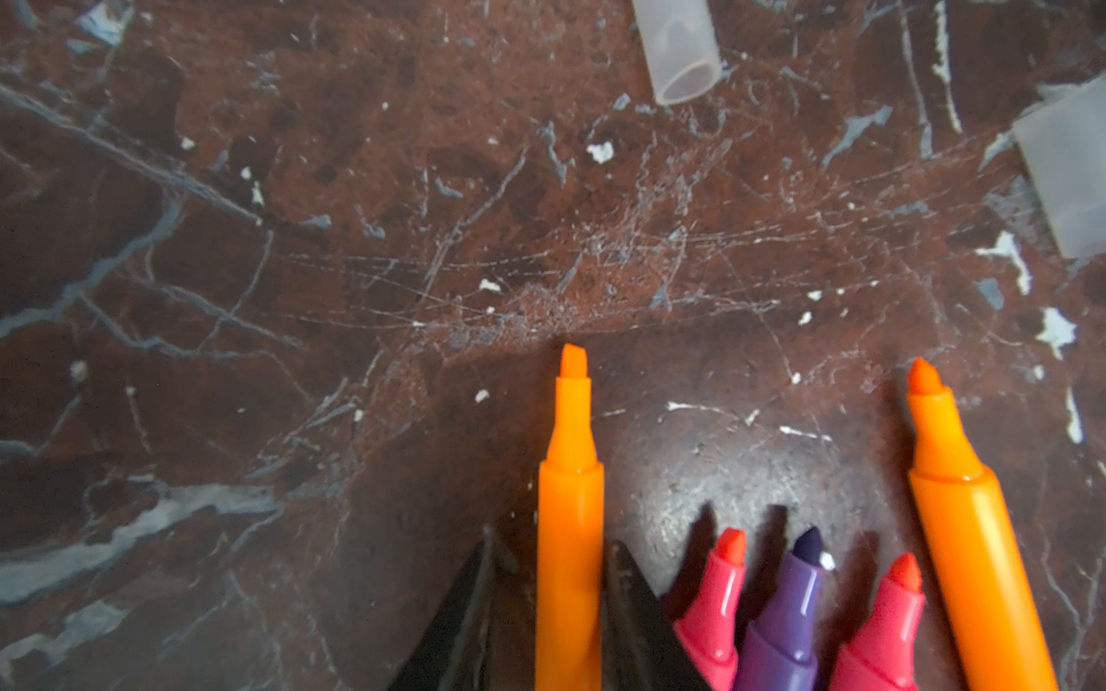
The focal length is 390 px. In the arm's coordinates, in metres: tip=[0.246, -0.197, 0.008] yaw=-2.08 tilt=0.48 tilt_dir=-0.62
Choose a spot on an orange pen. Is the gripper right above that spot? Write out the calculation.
Orange pen: at (570, 476)
Going straight down, the gripper lands at: (551, 562)
Error right in the picture ≈ 0.003 m
Error up in the picture ≈ 0.023 m
Picture right, in the arm's axes = (cos(yaw), sin(yaw)) = (cos(-2.08), sin(-2.08)) = (-0.487, -0.873)
Picture up, in the arm's axes = (-sin(yaw), cos(yaw)) = (0.873, -0.487)
Move = error right * picture right + error up * picture up = 0.003 * (-0.487, -0.873) + 0.023 * (0.873, -0.487) = (0.019, -0.014) m
Target = tip + move = (0.246, -0.197) + (0.019, -0.014) = (0.265, -0.211) m
Distance to move = sqrt(0.019^2 + (-0.014)^2) = 0.024 m
Lined up (within 0.02 m)? 0.024 >= 0.02, so no
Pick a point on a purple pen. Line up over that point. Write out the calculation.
Purple pen: at (777, 665)
Going straight down, the gripper lands at: (551, 562)
Error right in the picture ≈ 0.052 m
Error up in the picture ≈ -0.020 m
Picture right, in the arm's axes = (cos(yaw), sin(yaw)) = (cos(-2.08), sin(-2.08)) = (-0.487, -0.873)
Picture up, in the arm's axes = (-sin(yaw), cos(yaw)) = (0.873, -0.487)
Move = error right * picture right + error up * picture up = 0.052 * (-0.487, -0.873) + (-0.020) * (0.873, -0.487) = (-0.043, -0.036) m
Target = tip + move = (0.246, -0.197) + (-0.043, -0.036) = (0.203, -0.233) m
Distance to move = sqrt((-0.043)^2 + (-0.036)^2) = 0.056 m
Lined up before moving (within 0.02 m)? 0.056 >= 0.02, so no
